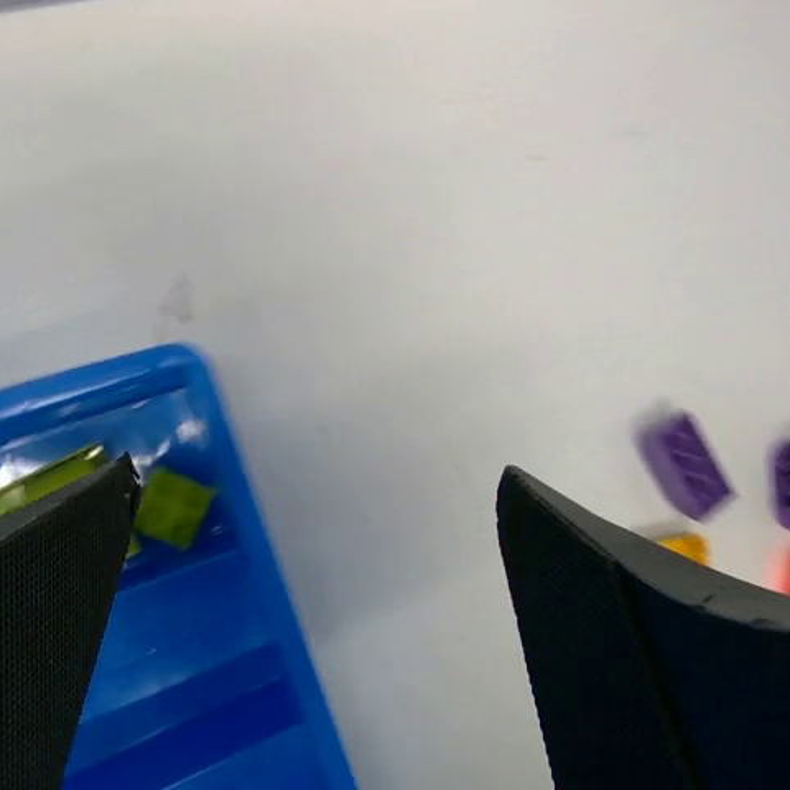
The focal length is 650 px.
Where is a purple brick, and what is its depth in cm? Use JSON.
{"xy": [682, 464], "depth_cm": 39.6}
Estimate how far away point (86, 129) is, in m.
0.338
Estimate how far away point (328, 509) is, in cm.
35.4
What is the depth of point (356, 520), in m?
0.358
